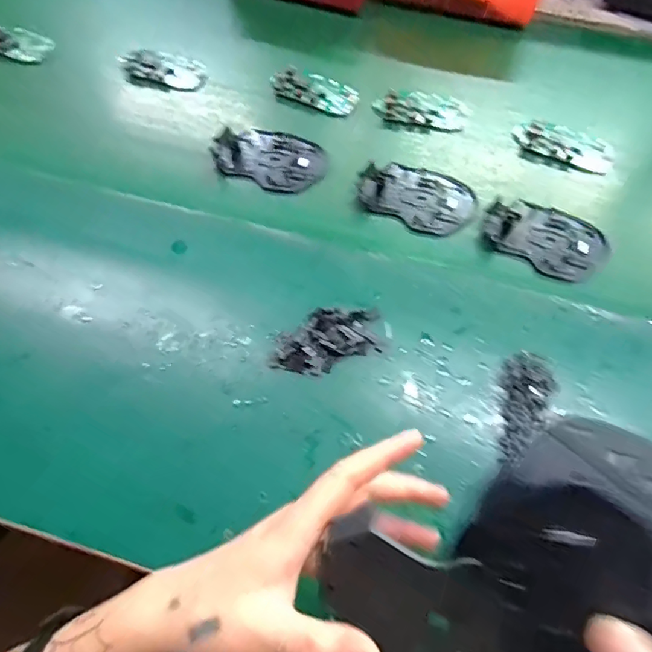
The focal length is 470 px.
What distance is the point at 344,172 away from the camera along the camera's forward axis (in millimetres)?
481

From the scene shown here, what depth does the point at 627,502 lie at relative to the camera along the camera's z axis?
0.664ft

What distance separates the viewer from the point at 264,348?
1.325ft

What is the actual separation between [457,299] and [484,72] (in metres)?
0.32

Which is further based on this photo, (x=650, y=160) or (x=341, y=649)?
(x=650, y=160)

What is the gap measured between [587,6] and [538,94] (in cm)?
16.5

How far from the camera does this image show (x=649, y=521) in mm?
197

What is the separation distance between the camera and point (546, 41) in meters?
0.59

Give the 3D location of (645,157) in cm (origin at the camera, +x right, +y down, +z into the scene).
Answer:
(34.1, -18.0, 50.5)

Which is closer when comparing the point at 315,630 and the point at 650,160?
the point at 315,630

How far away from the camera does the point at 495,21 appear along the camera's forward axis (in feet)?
1.91

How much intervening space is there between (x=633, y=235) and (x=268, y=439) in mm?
398

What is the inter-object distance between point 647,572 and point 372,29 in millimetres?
612

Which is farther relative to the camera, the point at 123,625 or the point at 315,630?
the point at 123,625

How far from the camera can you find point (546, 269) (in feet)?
1.44

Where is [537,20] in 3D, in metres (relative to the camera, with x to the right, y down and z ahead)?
(0.266, -0.384, 0.594)

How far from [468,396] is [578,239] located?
19.6 centimetres

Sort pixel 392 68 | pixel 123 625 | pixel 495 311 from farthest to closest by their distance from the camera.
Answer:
pixel 392 68 → pixel 495 311 → pixel 123 625

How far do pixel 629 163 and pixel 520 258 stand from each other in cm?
18.2

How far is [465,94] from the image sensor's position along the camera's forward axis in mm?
538

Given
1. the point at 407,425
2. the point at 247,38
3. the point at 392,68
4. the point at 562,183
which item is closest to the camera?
the point at 407,425

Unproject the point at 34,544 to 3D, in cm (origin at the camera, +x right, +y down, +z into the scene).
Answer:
(-50.9, 38.1, 82.5)

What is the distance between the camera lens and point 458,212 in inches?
18.29
